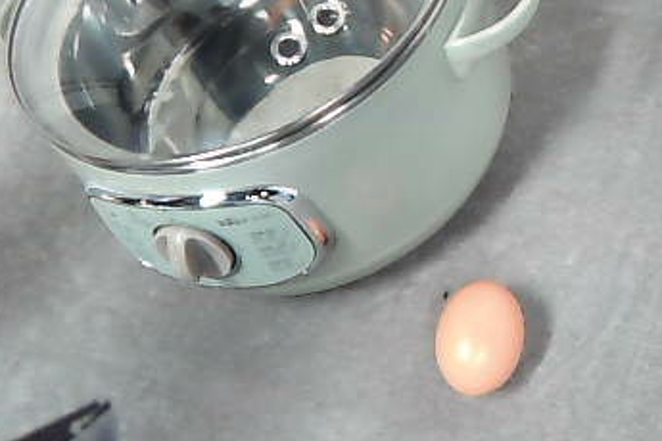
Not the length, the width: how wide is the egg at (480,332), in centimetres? I'd estimate 4.2 cm.
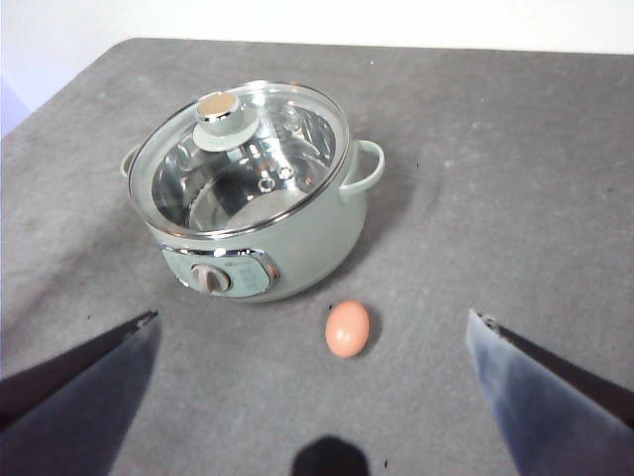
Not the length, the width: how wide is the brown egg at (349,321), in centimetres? I'd estimate 4.3 cm.
